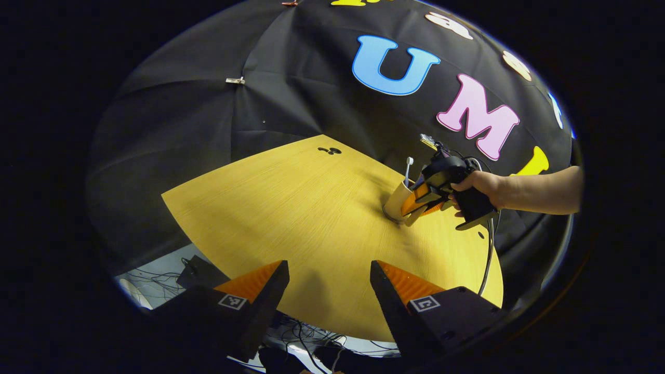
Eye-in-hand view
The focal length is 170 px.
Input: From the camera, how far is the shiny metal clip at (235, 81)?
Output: 448 millimetres
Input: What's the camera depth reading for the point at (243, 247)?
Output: 214 millimetres
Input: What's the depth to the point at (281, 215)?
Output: 298 millimetres
